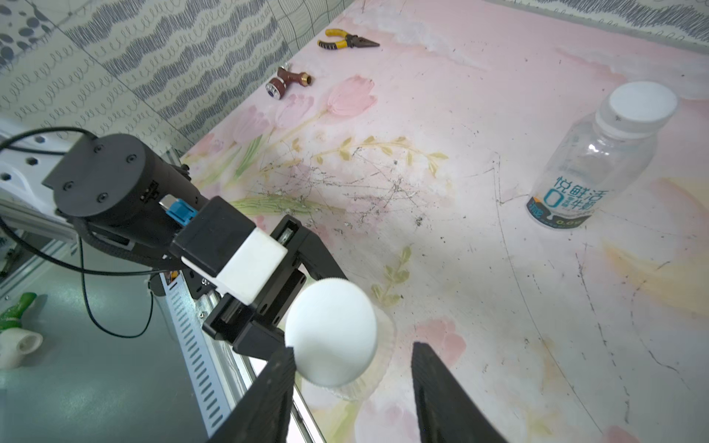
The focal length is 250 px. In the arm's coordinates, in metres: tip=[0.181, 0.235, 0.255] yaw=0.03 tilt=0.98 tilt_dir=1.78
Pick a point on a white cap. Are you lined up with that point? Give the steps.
White cap: pixel (331, 332)
Going straight down, the gripper lands at: (352, 357)
Gap right in the picture ≈ -0.006 m
Gap up in the picture ≈ 0.007 m
Picture right, in the arm's axes = (cos(yaw), sin(yaw)) = (cos(0.03), sin(0.03)) = (1.000, 0.030)
Picture up, in the arm's axes = (-sin(yaw), cos(yaw)) = (-0.030, 1.000)
Move = gap right × picture right + gap up × picture up = -0.006 × (1.000, 0.030) + 0.007 × (-0.030, 1.000) = (-0.006, 0.007) m
Goal = tip + move = (0.181, 0.235) + (-0.006, 0.007) = (0.175, 0.242) m
Distance to move = √((-0.006)² + 0.007²) = 0.009 m
Lined up (within 0.02 m)? 0.009 < 0.02, so yes
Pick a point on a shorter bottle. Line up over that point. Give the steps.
Shorter bottle: pixel (591, 161)
Going straight down, the gripper lands at: (352, 357)
Gap right in the picture ≈ 0.187 m
Gap up in the picture ≈ 0.144 m
Picture right, in the arm's axes = (cos(yaw), sin(yaw)) = (cos(0.03), sin(0.03)) = (1.000, 0.030)
Picture up, in the arm's axes = (-sin(yaw), cos(yaw)) = (-0.030, 1.000)
Move = gap right × picture right + gap up × picture up = 0.187 × (1.000, 0.030) + 0.144 × (-0.030, 1.000) = (0.183, 0.150) m
Goal = tip + move = (0.181, 0.235) + (0.183, 0.150) = (0.364, 0.385) m
Distance to move = √(0.183² + 0.150²) = 0.237 m
Lined up to begin with (within 0.02 m)? 0.237 ≥ 0.02, so no
